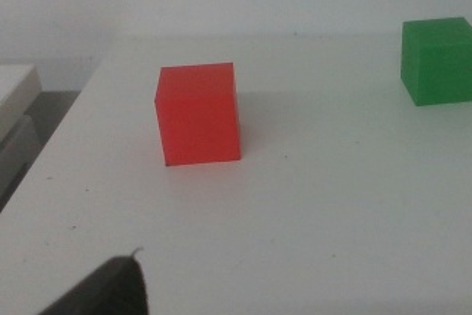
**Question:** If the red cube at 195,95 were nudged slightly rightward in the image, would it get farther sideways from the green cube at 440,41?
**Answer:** no

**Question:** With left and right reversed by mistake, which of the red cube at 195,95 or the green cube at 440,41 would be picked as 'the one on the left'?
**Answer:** the green cube

